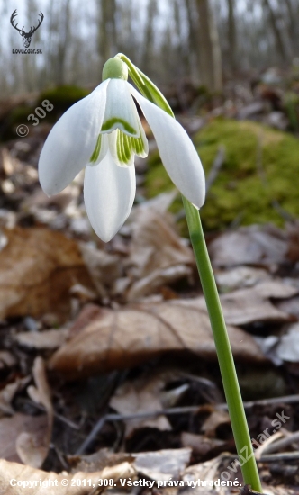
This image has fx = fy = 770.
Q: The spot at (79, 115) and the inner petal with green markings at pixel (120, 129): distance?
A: 0.4 inches
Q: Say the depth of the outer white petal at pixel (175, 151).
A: 4.9 inches
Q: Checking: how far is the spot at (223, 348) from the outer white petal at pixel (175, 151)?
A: 1.4 inches
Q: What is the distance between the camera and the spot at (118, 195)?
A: 5.7 inches
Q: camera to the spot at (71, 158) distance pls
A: 4.8 inches
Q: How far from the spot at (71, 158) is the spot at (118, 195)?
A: 1.0 inches
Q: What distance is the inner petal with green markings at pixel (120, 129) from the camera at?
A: 5.2 inches
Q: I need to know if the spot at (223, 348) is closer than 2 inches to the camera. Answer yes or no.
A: No
